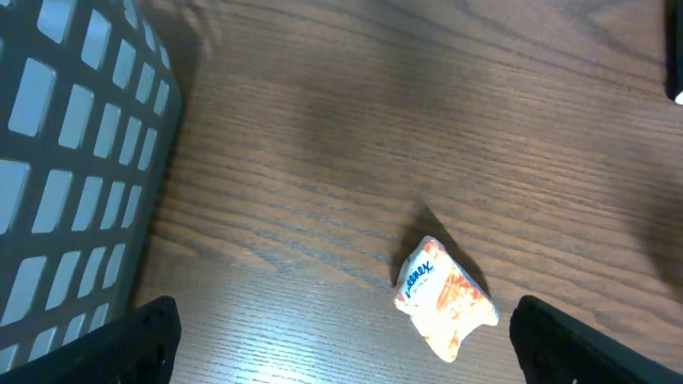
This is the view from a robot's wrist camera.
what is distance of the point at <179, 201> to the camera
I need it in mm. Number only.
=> 259
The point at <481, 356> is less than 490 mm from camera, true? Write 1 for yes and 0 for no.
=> 1
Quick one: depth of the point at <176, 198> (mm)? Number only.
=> 259
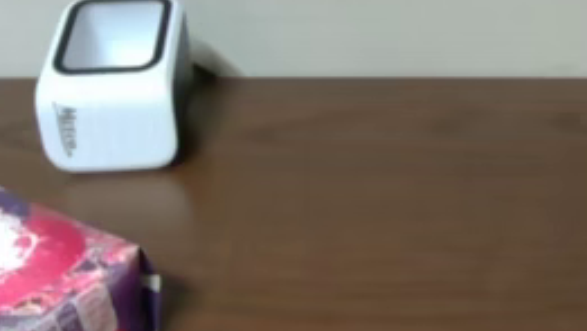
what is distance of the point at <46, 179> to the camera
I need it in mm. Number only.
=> 508
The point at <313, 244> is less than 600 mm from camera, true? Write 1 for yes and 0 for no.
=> 1
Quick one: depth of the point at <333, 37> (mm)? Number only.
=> 602
